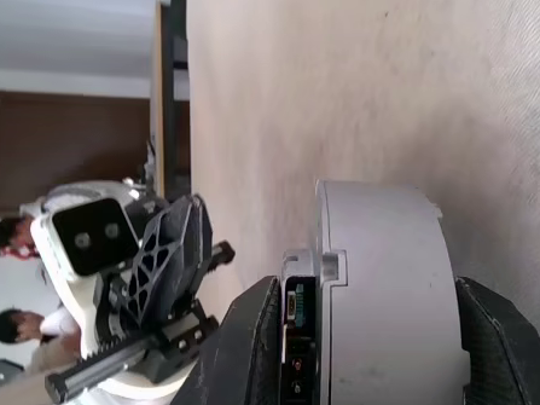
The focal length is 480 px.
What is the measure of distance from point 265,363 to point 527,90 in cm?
8.4

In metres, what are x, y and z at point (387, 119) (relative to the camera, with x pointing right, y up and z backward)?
(0.042, 0.030, -0.167)

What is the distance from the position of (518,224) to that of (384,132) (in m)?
0.07

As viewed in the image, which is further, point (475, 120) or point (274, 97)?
point (274, 97)

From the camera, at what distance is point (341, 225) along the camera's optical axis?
90mm

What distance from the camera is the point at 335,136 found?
21.0cm

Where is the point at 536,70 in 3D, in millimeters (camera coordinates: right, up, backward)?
(60, 30, -103)

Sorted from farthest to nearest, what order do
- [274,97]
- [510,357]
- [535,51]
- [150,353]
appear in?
[274,97] → [150,353] → [535,51] → [510,357]

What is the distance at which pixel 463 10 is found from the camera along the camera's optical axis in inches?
5.03

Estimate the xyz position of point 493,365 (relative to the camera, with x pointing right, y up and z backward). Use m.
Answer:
(0.035, -0.026, -0.072)

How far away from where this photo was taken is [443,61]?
136mm

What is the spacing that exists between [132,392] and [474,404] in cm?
19.0

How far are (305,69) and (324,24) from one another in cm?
2.8

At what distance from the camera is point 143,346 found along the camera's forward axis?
0.21 meters

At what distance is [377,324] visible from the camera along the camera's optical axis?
3.00 inches

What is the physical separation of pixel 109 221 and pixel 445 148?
7.36 inches

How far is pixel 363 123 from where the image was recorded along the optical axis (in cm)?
18.5

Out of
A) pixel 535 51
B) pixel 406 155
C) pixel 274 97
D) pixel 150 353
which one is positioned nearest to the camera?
pixel 535 51

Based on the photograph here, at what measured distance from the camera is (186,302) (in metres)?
0.22

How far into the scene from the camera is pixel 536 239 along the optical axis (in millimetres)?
102

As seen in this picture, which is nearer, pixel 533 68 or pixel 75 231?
pixel 533 68

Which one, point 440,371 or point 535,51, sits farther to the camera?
point 535,51

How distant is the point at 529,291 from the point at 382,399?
0.05 metres
